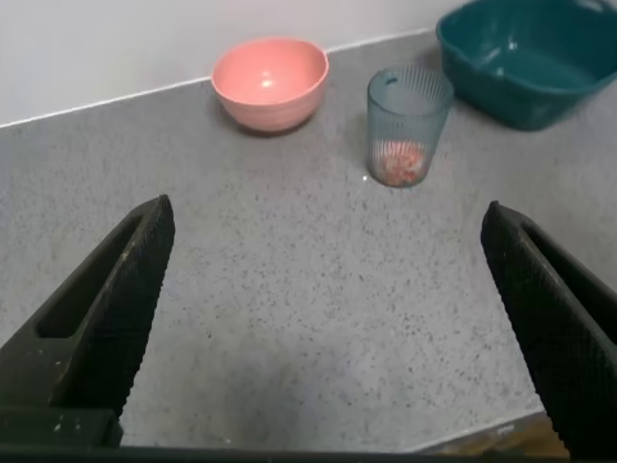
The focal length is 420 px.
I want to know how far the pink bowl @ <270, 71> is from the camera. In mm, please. The pink bowl @ <270, 71> sits about 574 millimetres away.
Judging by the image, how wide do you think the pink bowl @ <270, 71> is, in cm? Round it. My estimate is 14 centimetres.
